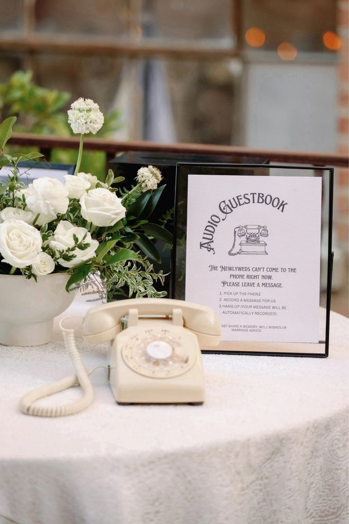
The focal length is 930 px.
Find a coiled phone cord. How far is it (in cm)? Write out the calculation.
Pixel: (62, 386)
Edges: (45, 416), (80, 317)
Apparent span = √((80 - 45)² + (416 - 317)²) = 105 px
Real span ≈ 14.4 cm
Depth = focal length · real span / apparent span = 930 · 14.4 / 105 = 127.5 cm
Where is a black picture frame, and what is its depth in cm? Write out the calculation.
Pixel: (324, 263)
Edges: (220, 164), (300, 356)
Apparent span = √((300 - 220)² + (356 - 164)²) = 208 px
Real span ≈ 33.4 cm
Depth = focal length · real span / apparent span = 930 · 33.4 / 208 = 149.3 cm
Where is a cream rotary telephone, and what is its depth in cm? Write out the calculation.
Pixel: (139, 354)
Edges: (21, 398), (219, 326)
Apparent span = √((219 - 21)² + (398 - 326)²) = 211 px
Real span ≈ 29.9 cm
Depth = focal length · real span / apparent span = 930 · 29.9 / 211 = 131.8 cm
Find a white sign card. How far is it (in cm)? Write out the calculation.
Pixel: (256, 255)
Edges: (237, 176), (278, 341)
Apparent span = √((278 - 237)² + (341 - 176)²) = 170 px
Real span ≈ 27.3 cm
Depth = focal length · real span / apparent span = 930 · 27.3 / 170 = 149.3 cm
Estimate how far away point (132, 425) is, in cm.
122.3
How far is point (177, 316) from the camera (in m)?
1.366
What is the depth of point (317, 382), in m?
1.375
